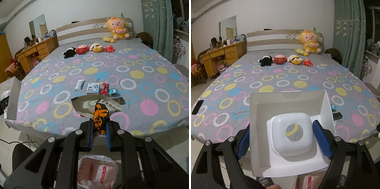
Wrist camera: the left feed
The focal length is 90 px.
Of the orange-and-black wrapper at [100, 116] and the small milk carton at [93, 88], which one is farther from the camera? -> The small milk carton.
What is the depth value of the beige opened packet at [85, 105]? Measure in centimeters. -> 11.9 cm.
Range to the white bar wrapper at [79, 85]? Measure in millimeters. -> 558 mm.
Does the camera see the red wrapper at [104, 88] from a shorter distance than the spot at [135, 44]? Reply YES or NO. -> YES.
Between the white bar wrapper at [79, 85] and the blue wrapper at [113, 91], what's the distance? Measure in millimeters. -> 221 mm.
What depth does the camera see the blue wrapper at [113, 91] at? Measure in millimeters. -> 454 mm.
